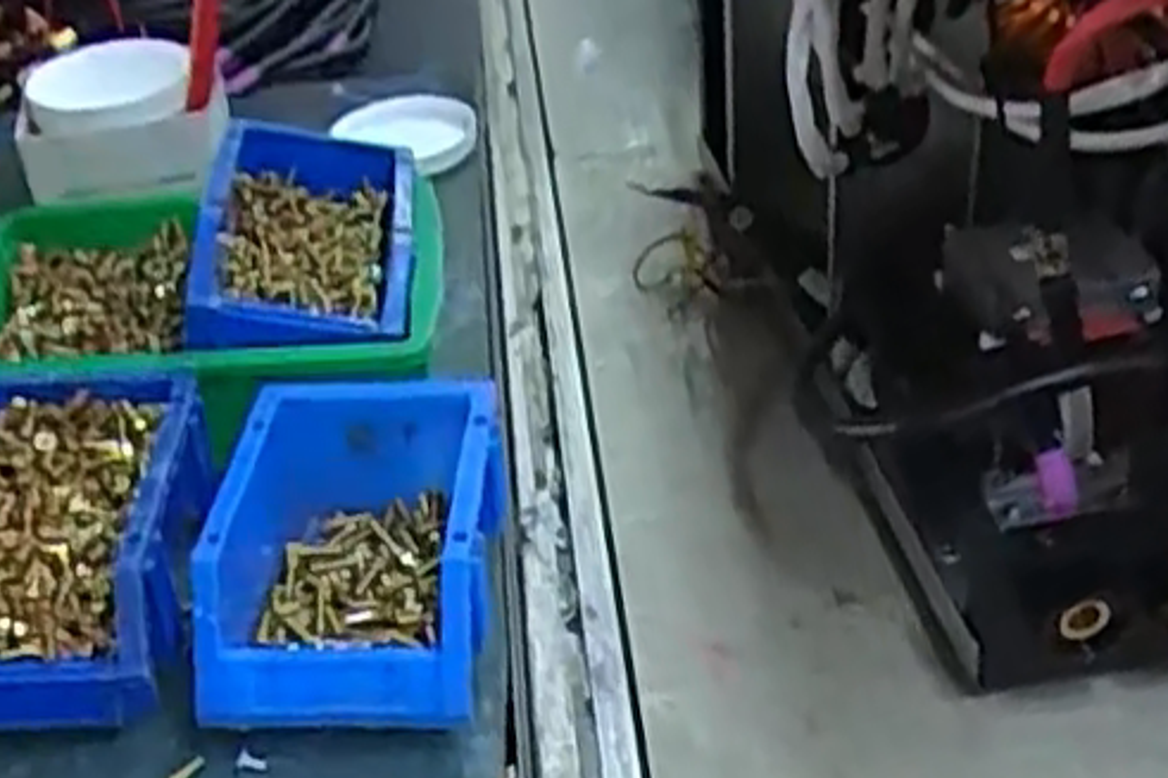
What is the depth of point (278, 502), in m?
0.562
